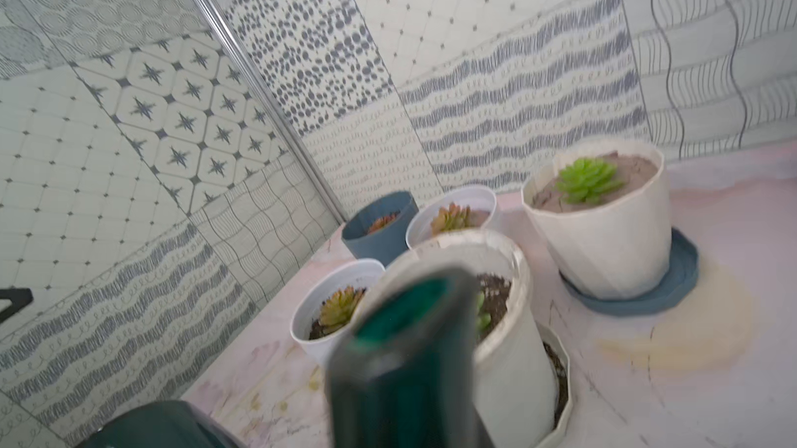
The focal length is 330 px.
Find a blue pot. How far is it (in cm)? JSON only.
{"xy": [381, 246], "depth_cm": 50.2}
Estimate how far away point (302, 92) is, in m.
0.846
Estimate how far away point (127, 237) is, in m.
0.654
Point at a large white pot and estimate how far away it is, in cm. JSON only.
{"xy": [608, 242], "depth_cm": 30.7}
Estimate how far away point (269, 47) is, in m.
0.820
